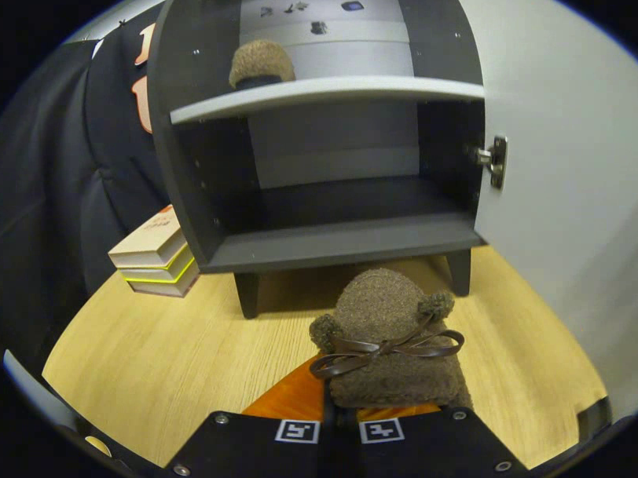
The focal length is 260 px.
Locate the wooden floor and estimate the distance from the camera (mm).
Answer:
[158,355], 283 mm

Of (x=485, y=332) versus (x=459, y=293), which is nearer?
(x=485, y=332)

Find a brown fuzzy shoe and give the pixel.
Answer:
[394,339]

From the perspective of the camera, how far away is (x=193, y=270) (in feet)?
1.420

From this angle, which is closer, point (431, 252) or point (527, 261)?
point (527, 261)

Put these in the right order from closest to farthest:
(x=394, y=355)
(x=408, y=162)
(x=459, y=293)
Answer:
(x=394, y=355) < (x=459, y=293) < (x=408, y=162)

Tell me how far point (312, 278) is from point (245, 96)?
308 mm

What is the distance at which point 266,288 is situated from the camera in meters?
0.395

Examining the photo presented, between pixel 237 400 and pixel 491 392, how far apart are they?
10.89 inches

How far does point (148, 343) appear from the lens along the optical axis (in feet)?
1.003

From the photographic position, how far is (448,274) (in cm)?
35.9

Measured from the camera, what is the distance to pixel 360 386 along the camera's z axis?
0.088 m

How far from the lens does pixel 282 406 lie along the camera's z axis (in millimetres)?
81

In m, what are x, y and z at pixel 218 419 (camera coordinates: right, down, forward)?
(-0.036, 0.069, 0.061)

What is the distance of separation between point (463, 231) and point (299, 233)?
191 mm

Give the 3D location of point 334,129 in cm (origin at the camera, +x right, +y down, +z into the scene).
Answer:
(2.4, -22.8, 42.5)

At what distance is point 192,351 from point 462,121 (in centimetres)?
49.3

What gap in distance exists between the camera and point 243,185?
0.409 metres

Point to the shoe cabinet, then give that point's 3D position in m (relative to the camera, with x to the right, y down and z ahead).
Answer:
(330, 151), at (0.019, -0.186, 0.450)

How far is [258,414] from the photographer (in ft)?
0.241
